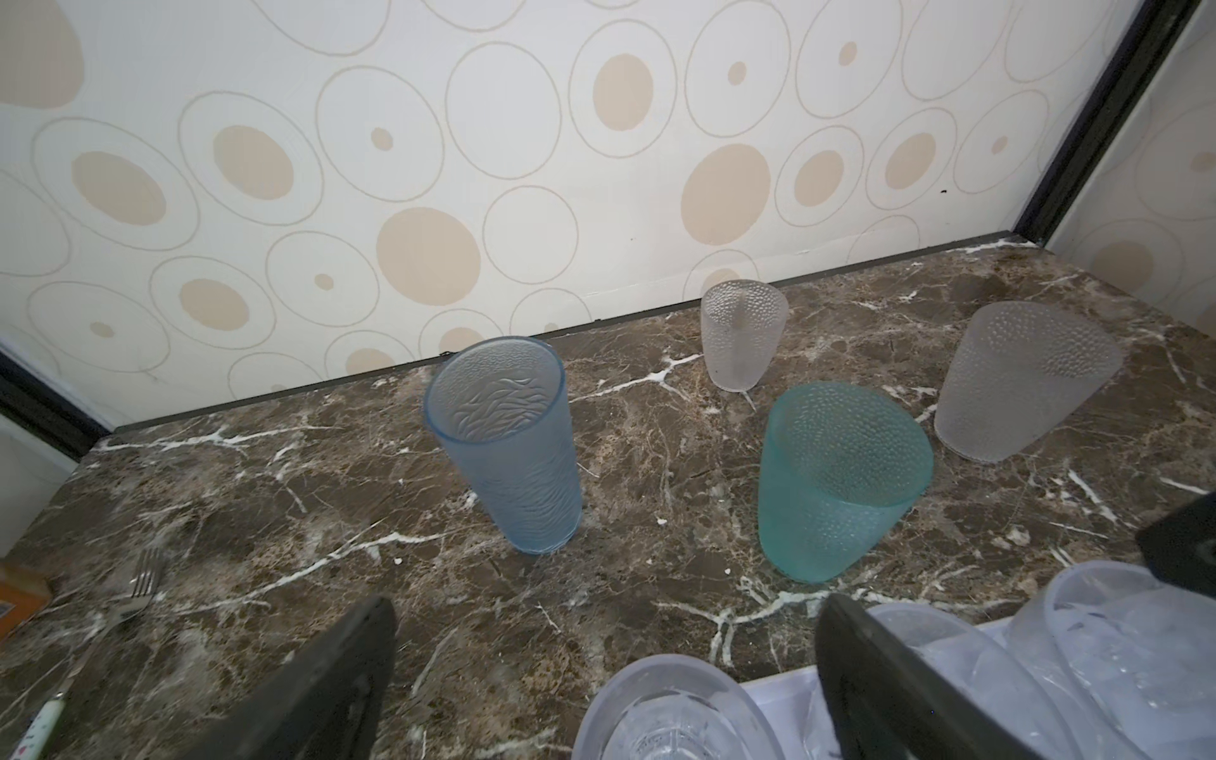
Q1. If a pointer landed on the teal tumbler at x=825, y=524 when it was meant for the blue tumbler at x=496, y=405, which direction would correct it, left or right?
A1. left

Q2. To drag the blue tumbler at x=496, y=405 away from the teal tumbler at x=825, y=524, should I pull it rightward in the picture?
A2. no

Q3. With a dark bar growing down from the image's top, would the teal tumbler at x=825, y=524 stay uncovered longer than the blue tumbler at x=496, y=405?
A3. yes

